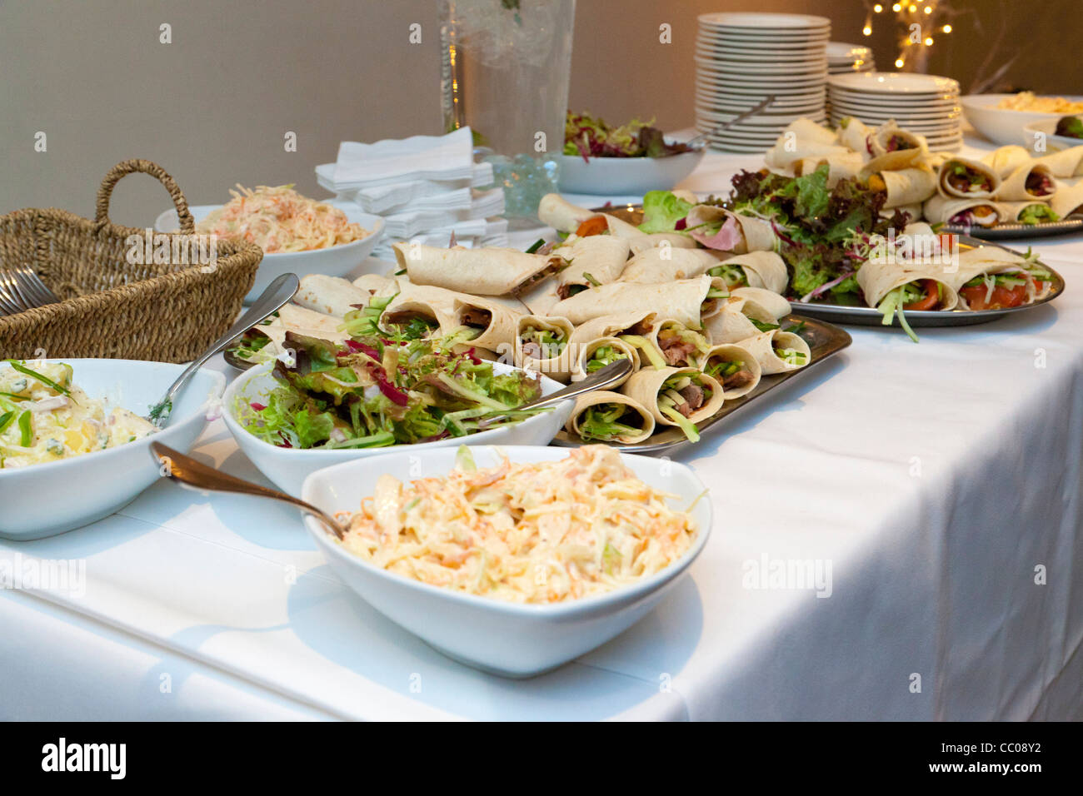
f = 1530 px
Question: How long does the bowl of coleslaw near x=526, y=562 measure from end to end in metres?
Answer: Roughly 0.213 m.

